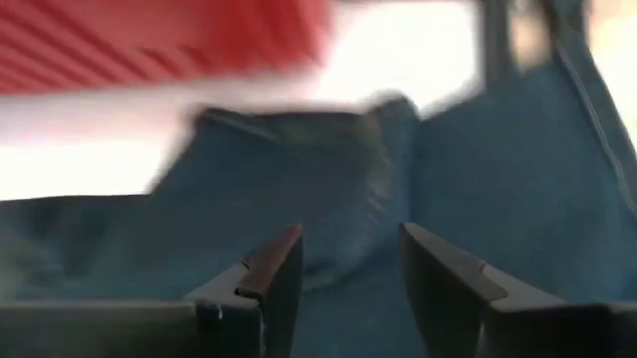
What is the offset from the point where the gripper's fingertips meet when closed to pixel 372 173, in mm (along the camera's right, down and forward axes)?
(33, -24, 154)

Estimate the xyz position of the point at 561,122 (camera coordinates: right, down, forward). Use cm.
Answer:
(19.9, -4.7, 26.2)

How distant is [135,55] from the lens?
269 mm

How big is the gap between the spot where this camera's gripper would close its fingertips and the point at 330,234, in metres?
0.146

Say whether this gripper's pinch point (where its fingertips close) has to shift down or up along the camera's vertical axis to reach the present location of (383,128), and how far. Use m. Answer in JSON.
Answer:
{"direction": "up", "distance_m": 0.063}

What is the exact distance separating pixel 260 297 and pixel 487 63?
12.02 inches

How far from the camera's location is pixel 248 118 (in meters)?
0.300

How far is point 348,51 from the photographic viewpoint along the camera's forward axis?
1.001ft

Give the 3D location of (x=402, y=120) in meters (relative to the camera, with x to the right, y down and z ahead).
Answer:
(0.072, -0.051, 0.277)

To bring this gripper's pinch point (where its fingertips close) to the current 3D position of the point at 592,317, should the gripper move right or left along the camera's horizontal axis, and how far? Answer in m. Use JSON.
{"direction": "right", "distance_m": 0.023}

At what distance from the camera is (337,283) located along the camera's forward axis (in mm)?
245

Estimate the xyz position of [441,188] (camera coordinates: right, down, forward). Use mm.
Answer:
(99, 6, 260)

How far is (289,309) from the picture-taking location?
85 millimetres

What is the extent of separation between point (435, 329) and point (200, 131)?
27.7 centimetres

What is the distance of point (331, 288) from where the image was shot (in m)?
0.245

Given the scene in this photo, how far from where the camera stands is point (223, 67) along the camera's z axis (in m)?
0.293

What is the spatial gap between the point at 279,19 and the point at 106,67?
0.559ft

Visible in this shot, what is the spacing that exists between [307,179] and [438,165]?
110mm

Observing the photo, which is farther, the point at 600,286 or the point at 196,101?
the point at 196,101

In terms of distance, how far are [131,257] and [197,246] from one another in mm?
63

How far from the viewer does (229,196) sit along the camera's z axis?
0.282 meters

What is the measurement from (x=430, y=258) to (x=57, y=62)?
34.4cm

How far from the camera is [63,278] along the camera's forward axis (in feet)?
0.939

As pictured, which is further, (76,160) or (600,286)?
(76,160)
